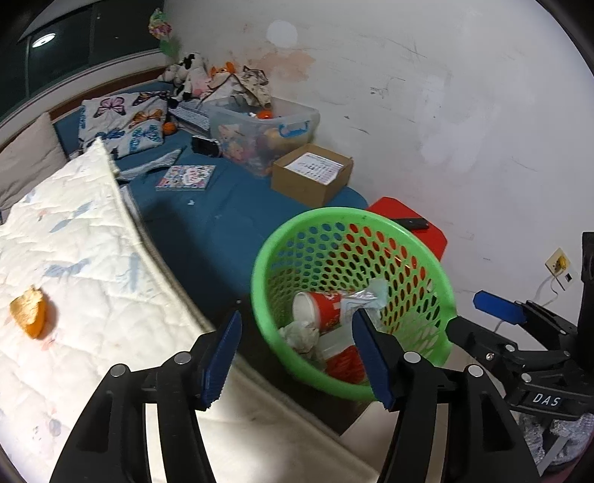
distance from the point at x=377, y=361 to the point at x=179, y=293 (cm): 17.7
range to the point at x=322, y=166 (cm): 86.9
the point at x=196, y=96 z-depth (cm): 107.0
